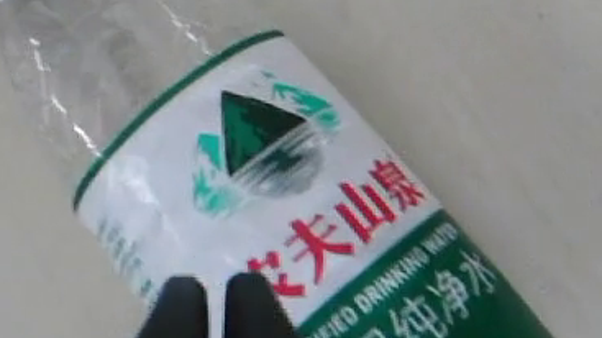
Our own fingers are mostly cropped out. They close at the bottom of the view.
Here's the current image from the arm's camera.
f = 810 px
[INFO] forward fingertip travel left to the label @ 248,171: 5 cm
